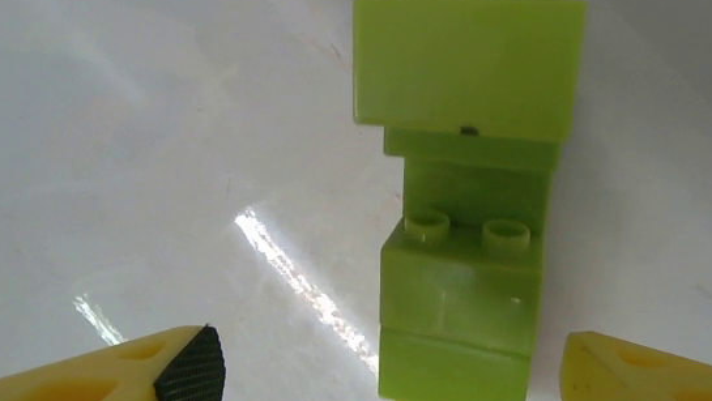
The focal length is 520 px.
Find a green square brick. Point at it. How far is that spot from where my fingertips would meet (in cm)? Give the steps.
Where the fingertips would meet: pixel (390, 352), depth ~ 9.4 cm
Green square brick: pixel (453, 378), depth ~ 10.5 cm
Ahead = object depth - fingertip depth = 10.5 - 9.4 = 1.1 cm
Right of the fingertips ~ 1.3 cm
Down from the fingertips ~ 0.9 cm
Total distance = sqrt(ahead**2 + right**2 + down**2) = sqrt(1.1**2 + 1.3**2 + 0.9**2) = 1.9 cm
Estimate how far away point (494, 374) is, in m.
0.102
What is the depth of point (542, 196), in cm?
10.5
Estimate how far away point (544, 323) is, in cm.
16.4
